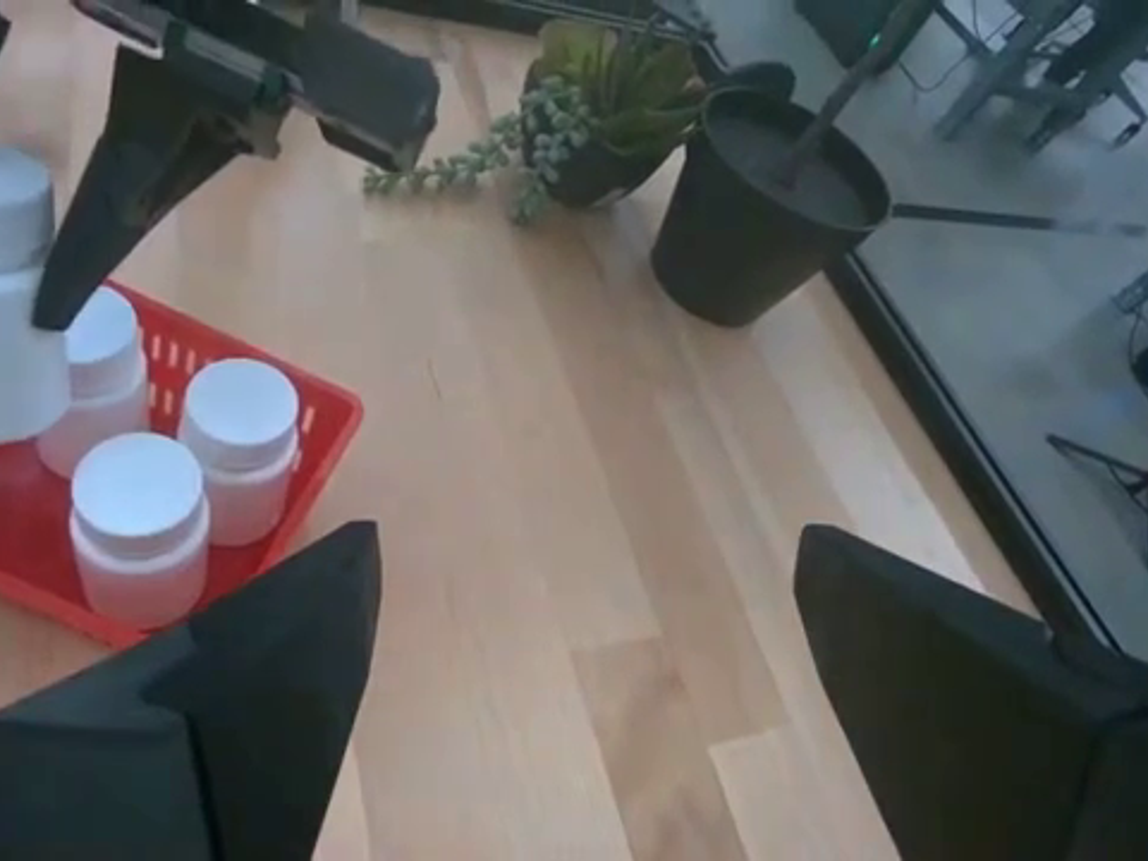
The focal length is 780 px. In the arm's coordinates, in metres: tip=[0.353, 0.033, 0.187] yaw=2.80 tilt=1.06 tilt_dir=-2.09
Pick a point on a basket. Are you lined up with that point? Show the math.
Basket: pixel (34, 489)
Where the gripper would land if it went straight down: (369, 841)
Error right in the image ~ -0.137 m
Error up in the image ~ 0.106 m
Image right, in the arm's axes = (cos(yaw), sin(yaw)) = (cos(2.80), sin(2.80)) = (-0.942, 0.335)
Image up, in the arm's axes = (-sin(yaw), cos(yaw)) = (-0.335, -0.942)
Move = error right * image right + error up * image up = -0.137 * (-0.942, 0.335) + 0.106 * (-0.335, -0.942) = (0.094, -0.146) m
Target = tip + move = (0.353, 0.033) + (0.094, -0.146) = (0.447, -0.113) m
Distance to move = sqrt(0.094**2 + (-0.146)**2) = 0.174 m
Lined up (within 0.02 m)? 0.174 >= 0.02, so no
